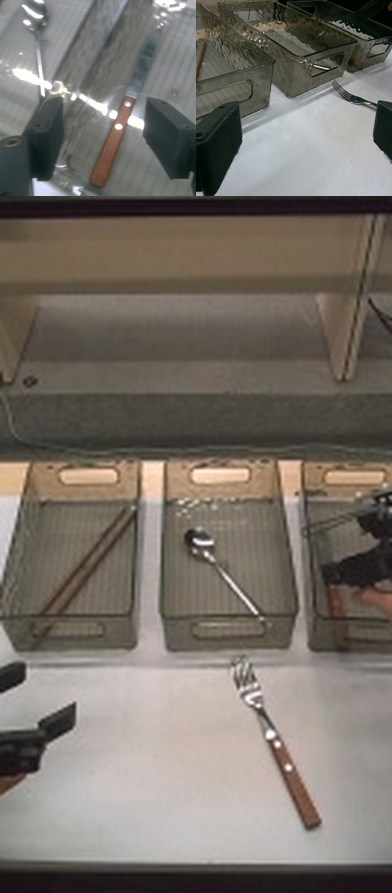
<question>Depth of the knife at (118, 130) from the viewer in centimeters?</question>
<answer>19.0</answer>
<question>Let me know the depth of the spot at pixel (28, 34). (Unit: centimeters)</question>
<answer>25.2</answer>
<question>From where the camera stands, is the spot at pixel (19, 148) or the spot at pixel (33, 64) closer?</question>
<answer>spot at pixel (19, 148)</answer>
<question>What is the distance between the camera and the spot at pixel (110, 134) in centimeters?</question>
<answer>18.8</answer>
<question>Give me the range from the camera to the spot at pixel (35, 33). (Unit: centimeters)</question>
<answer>25.1</answer>
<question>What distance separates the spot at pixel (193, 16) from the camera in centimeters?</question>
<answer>24.1</answer>
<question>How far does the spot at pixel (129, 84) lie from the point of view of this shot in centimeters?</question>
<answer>21.3</answer>
